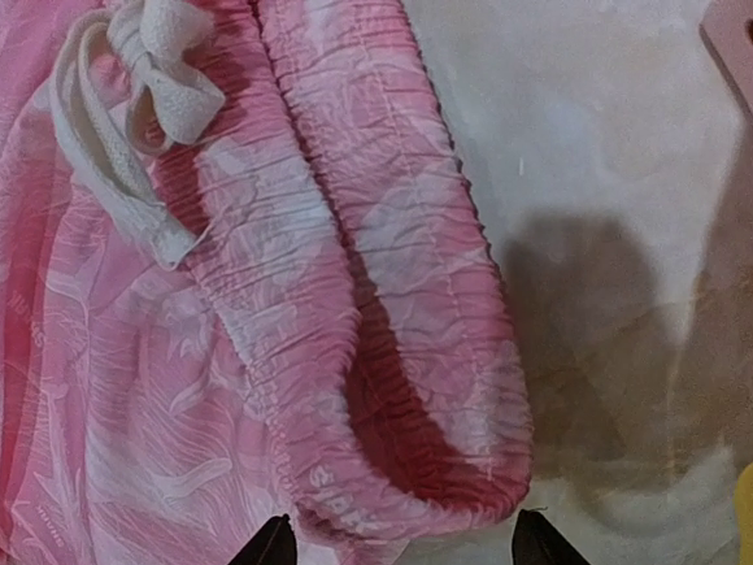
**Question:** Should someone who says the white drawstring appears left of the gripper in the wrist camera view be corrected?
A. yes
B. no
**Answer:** B

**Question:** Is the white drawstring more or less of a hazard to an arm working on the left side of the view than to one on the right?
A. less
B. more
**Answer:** B

